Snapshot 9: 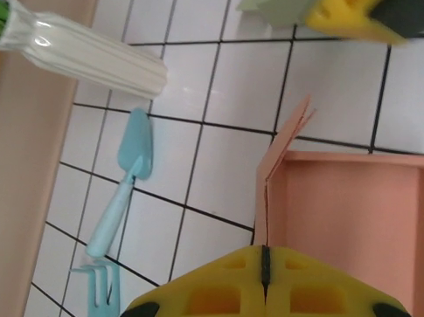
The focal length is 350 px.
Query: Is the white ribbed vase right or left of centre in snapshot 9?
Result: left
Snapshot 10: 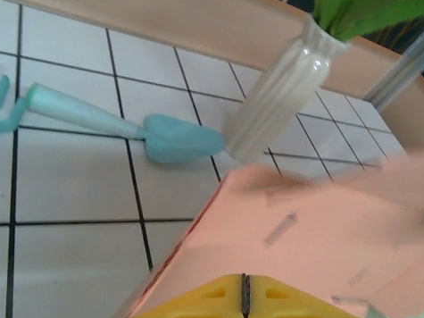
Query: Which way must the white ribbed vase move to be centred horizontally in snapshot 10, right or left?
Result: left
